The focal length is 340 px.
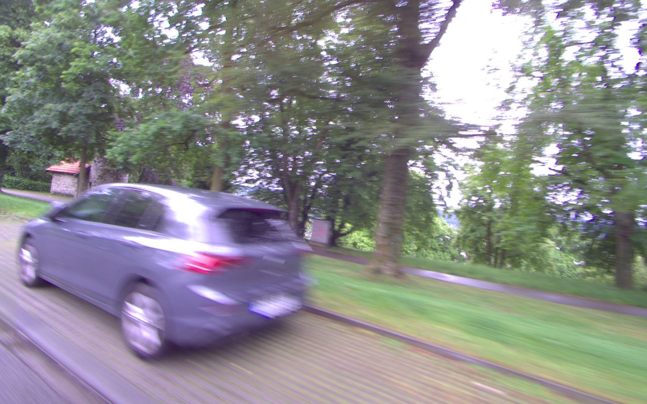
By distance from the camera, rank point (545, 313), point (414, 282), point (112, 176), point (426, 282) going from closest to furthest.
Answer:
1. point (545, 313)
2. point (414, 282)
3. point (426, 282)
4. point (112, 176)

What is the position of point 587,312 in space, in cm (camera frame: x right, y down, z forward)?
(711, 286, 892)

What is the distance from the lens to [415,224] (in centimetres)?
1786

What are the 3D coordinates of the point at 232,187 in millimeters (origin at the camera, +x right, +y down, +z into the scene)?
(-5663, -837, 21041)

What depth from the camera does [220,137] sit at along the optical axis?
1313cm

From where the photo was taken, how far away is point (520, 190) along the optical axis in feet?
65.4

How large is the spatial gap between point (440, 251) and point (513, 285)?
45.3m

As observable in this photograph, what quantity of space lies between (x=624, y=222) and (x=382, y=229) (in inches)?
493

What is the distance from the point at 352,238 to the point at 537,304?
1597 inches

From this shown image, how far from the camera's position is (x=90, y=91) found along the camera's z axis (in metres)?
15.4

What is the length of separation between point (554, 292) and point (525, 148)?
8113mm

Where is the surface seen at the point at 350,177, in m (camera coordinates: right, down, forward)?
(1.28, -1.08, 15.57)

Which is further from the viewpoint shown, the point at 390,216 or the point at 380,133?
the point at 390,216

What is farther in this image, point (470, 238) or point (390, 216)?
point (470, 238)

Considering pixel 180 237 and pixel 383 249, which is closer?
pixel 180 237

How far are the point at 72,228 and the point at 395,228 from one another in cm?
737

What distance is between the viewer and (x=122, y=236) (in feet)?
10.1

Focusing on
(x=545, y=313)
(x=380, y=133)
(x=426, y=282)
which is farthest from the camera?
(x=426, y=282)

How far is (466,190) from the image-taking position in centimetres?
2931

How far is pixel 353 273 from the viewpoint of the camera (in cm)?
938

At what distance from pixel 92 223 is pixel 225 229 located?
1.60 m

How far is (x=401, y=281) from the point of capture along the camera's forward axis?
28.9 feet

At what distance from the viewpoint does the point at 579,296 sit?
12.1 meters
